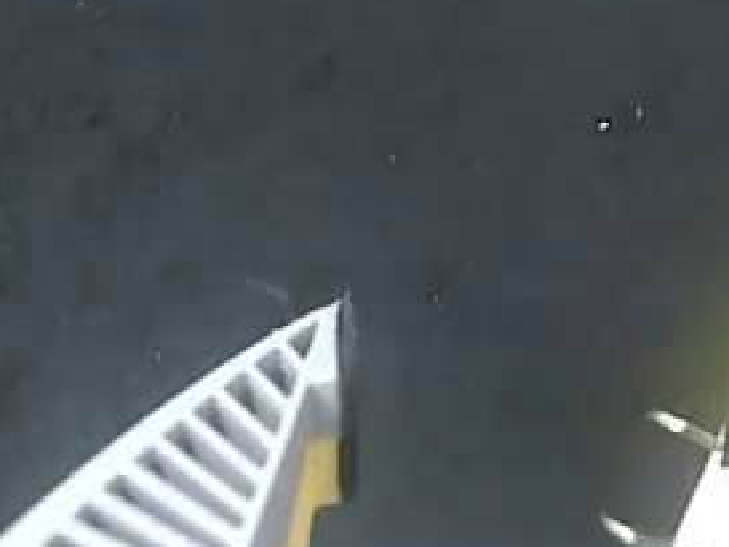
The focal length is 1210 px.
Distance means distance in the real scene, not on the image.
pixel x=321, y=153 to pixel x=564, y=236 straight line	5.2 centimetres.
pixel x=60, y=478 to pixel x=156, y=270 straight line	4.1 centimetres.
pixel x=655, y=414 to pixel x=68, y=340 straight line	10.8 centimetres.
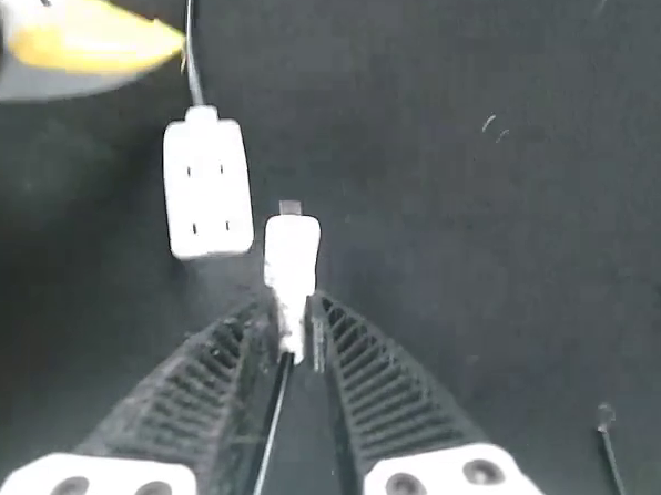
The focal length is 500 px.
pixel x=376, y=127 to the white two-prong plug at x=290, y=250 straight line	10.5 centimetres.
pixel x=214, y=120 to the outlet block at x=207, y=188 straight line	3.0 centimetres.
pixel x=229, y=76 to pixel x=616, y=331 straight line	20.6 centimetres.
